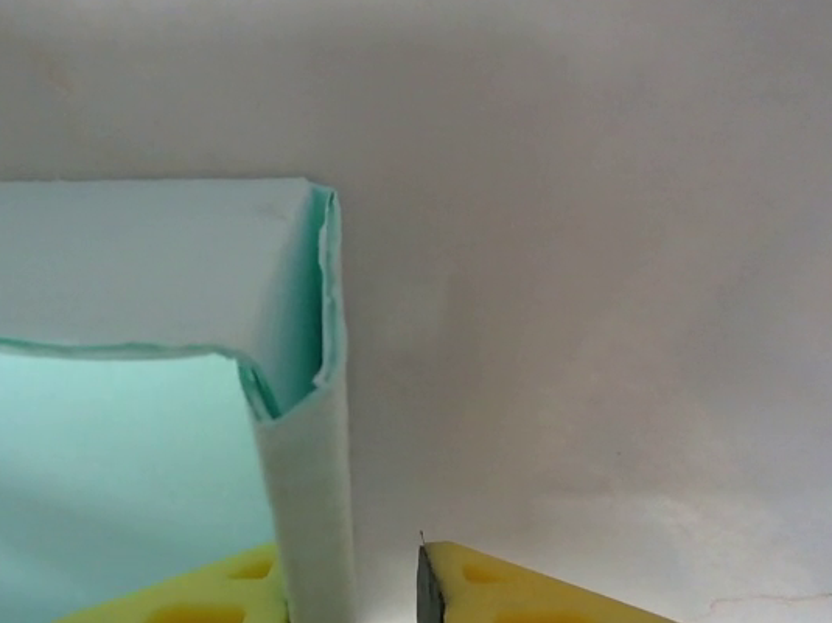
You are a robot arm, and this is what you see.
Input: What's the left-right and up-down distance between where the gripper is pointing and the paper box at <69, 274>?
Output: 2.9 cm to the left and 5.3 cm up.
